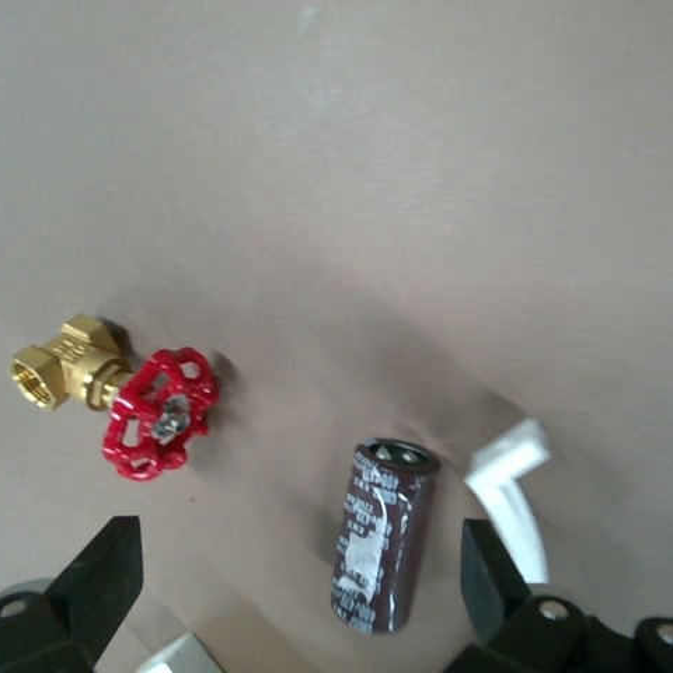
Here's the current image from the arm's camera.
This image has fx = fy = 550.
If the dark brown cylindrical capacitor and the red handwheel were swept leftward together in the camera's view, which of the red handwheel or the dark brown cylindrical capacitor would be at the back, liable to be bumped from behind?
the dark brown cylindrical capacitor
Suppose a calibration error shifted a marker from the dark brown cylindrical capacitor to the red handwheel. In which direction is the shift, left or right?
left
